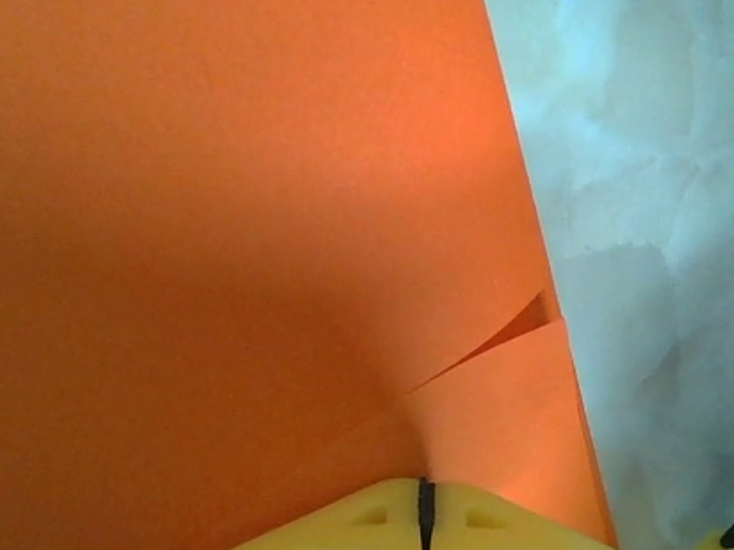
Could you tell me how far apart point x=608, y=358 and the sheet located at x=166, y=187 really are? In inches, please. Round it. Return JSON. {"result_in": 3}
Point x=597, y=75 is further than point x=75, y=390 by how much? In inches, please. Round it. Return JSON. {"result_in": 1}
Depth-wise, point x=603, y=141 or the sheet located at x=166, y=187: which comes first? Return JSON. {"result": "sheet located at x=166, y=187"}
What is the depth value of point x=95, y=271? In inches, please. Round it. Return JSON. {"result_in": 3}
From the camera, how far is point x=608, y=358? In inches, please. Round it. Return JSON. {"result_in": 4}
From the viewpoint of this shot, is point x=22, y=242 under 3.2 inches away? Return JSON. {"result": true}
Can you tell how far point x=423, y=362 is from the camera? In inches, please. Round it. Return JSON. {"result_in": 4}
